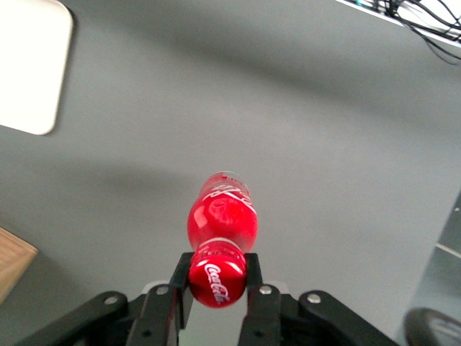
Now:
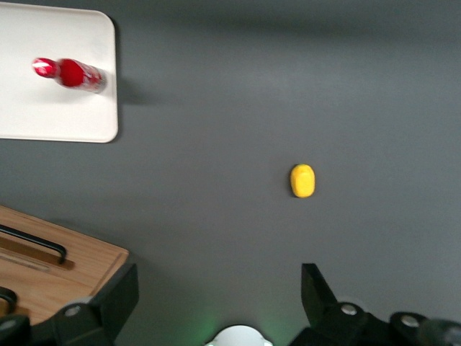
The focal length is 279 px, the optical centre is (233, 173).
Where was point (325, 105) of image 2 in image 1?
[272, 152]
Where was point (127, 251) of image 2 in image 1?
[35, 250]
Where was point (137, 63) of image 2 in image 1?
[90, 63]
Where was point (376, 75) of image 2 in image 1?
[327, 135]
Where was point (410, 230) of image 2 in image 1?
[331, 292]
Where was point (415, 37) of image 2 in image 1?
[371, 108]
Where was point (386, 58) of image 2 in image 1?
[340, 121]
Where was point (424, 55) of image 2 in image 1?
[376, 128]
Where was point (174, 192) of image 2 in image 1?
[100, 201]
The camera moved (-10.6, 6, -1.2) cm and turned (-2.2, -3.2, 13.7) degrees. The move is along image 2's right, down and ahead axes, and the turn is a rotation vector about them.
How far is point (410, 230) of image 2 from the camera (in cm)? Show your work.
Same point in image 1: (331, 292)
Lens distortion: small
Without the rotation = (331, 292) rotated by (2.2, 3.2, -13.7) degrees = (372, 254)
Parallax in x = 372 - 410 = -38 px
Pixels from centre = 372 - 233 = 139 px
Depth = (focal length * move right - pixels from centre * move ahead) / parallax = (279 * (-10.6) - 139 * (-1.2)) / (-38) = (-2957.4 - (-166.8)) / (-38) = -2790.6 / (-38) = 73.4 cm
